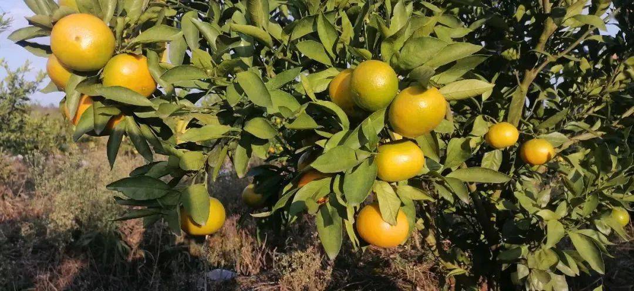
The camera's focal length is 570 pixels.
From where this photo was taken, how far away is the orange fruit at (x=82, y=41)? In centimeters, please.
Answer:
65.9
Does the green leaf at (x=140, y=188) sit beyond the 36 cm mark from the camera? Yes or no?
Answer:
yes
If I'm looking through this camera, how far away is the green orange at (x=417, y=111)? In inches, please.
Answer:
23.8
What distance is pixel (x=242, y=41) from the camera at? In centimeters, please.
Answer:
77.8
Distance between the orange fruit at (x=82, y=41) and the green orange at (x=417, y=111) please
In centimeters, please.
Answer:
38.8
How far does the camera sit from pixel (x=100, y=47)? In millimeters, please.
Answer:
683
